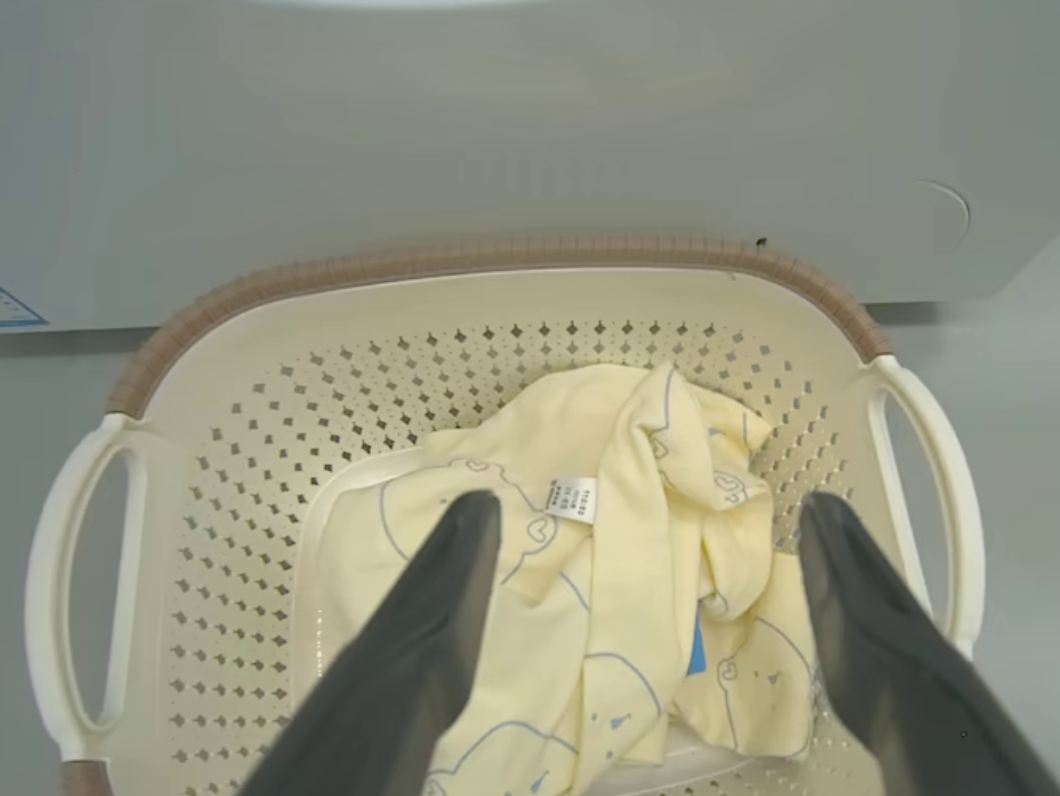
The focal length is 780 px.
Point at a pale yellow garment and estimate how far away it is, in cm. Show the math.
Pixel: (606, 589)
Opposite edges: (515, 398), (603, 771)
Apparent span = √((603 − 515)² + (771 − 398)²) = 383 px
Actual span ≈ 16.1 cm
Distance = focal length × actual span ÷ apparent span = 780 × 16.1 ÷ 383 = 32.8 cm
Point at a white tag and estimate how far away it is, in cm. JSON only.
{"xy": [569, 501], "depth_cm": 30.4}
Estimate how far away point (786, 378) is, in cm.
33.6
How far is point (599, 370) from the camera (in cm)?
35.1
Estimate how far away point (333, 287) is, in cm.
29.5
